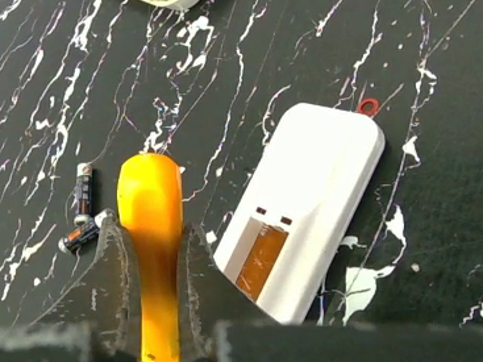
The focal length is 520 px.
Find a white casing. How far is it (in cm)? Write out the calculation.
Position in the image: (321, 154)
Opposite edges: (248, 182), (345, 230)
Size in the image = √((345 - 248)² + (230 - 182)²) = 108 px
True size ≈ 4.9 cm
Distance = focal length · true size / size in the image = 520 · 4.9 / 108 = 23.6 cm
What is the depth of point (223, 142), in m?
0.282
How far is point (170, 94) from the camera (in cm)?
32.6
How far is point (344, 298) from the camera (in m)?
0.208
